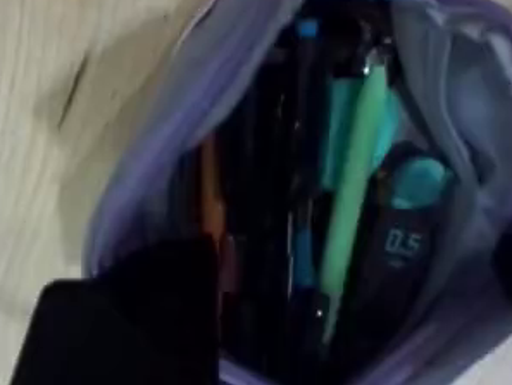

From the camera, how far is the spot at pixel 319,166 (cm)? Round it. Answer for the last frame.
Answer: 23 cm.
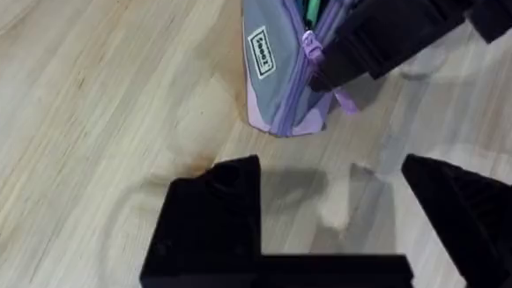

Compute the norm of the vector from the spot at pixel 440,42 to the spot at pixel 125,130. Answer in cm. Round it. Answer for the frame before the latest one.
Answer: 12 cm.
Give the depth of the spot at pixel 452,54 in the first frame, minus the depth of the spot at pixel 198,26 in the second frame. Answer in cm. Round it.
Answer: -12 cm.
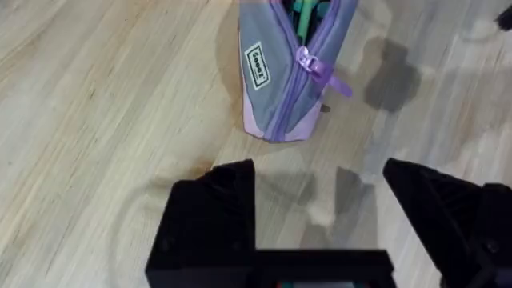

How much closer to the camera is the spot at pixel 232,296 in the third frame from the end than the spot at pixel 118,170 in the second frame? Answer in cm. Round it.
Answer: 7 cm.
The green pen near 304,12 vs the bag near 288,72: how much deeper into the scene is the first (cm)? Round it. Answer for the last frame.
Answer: 7 cm.
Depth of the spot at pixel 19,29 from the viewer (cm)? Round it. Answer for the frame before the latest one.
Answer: 31 cm.
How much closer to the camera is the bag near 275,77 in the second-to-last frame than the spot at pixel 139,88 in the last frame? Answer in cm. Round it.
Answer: 5 cm.
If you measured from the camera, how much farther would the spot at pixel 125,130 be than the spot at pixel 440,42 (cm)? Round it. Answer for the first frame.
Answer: 5 cm.
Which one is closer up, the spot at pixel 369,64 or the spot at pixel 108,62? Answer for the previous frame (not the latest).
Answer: The spot at pixel 369,64.
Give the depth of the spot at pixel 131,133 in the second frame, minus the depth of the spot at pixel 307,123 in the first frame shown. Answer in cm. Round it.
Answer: 8 cm.
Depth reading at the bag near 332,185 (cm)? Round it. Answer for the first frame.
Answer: 23 cm.
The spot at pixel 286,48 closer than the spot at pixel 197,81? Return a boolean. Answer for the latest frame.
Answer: True
